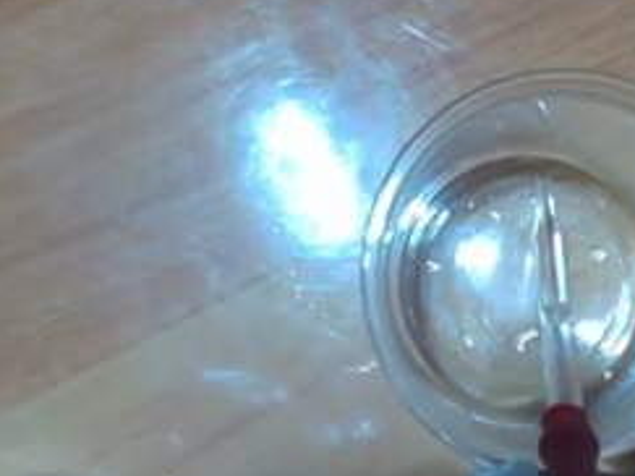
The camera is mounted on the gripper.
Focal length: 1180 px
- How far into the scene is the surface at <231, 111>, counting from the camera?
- Around 33.5 centimetres.
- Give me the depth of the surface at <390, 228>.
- It's roughly 32.2 centimetres from the lens.
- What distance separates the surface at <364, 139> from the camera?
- Approximately 33.1 centimetres.
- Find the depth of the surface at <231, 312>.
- Roughly 33.3 centimetres from the viewpoint.
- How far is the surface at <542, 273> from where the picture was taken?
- The camera is 32.1 centimetres from the surface at <542, 273>.
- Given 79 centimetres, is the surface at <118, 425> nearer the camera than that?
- yes
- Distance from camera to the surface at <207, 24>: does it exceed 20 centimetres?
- yes
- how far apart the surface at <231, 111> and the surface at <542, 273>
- Approximately 9.8 centimetres.
